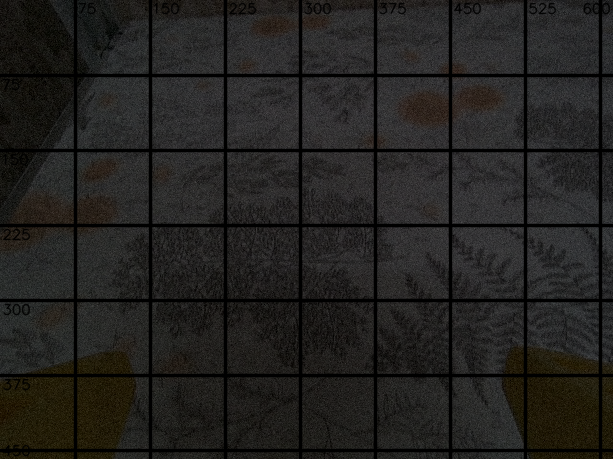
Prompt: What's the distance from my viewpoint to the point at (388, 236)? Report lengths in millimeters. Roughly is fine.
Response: Approximately 210mm.

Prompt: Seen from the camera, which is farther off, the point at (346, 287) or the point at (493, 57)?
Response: Looks like the point at (493, 57).

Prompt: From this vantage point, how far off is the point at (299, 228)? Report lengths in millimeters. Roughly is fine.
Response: The depth is 217mm.

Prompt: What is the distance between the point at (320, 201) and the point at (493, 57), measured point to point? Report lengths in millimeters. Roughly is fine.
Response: 205mm or so.

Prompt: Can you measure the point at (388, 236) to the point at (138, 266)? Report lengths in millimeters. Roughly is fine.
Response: Around 142mm, point to point.

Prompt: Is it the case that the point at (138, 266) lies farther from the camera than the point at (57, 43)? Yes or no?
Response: no

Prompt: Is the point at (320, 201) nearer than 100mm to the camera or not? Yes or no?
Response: no

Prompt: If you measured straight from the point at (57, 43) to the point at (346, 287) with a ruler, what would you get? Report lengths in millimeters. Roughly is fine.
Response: Estimated: 397mm.

